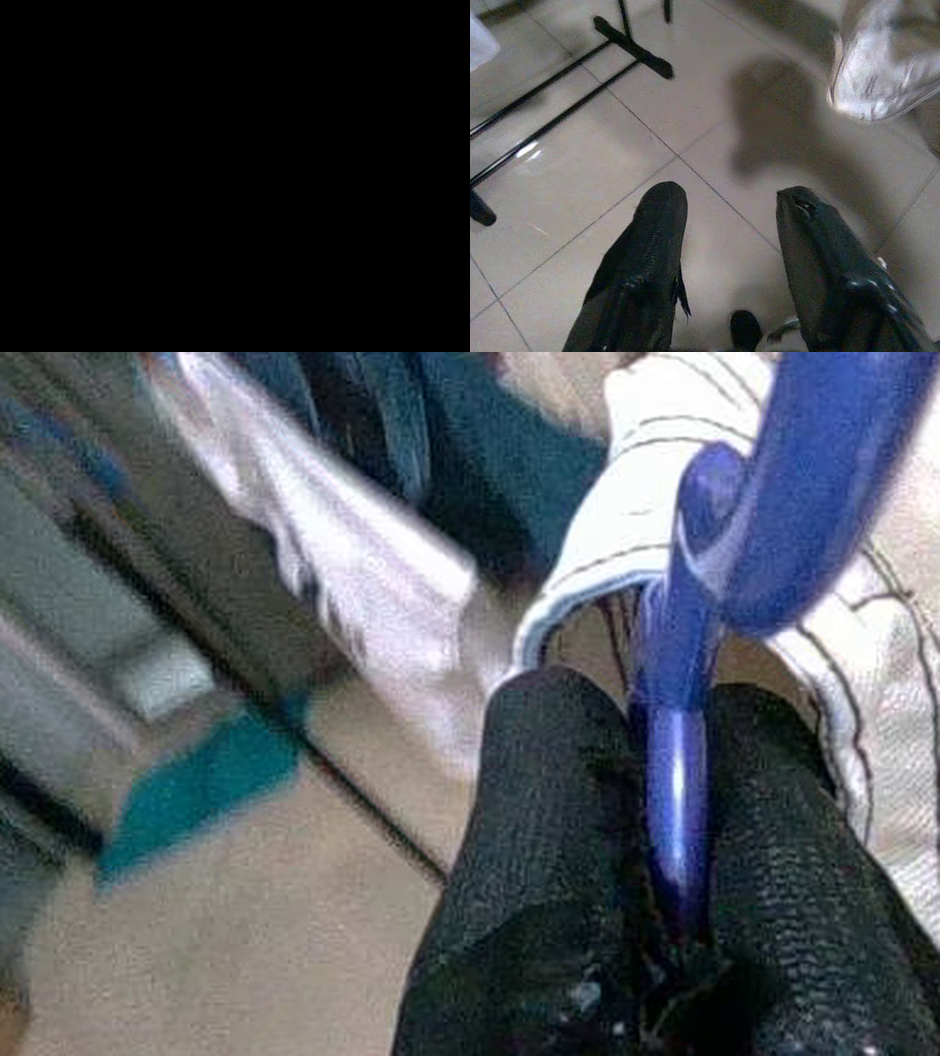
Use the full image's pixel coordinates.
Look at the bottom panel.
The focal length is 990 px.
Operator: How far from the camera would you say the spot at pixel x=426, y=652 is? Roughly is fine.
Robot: About 849 mm
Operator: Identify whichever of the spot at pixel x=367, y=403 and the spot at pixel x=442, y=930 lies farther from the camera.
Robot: The spot at pixel x=367, y=403
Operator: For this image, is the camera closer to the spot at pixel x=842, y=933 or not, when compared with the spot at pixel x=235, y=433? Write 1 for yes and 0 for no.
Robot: 1
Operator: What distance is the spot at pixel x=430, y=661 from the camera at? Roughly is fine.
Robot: About 855 mm
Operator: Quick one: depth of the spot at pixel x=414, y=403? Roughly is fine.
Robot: About 786 mm
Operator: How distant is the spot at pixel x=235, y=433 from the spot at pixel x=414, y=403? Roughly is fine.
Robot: About 154 mm
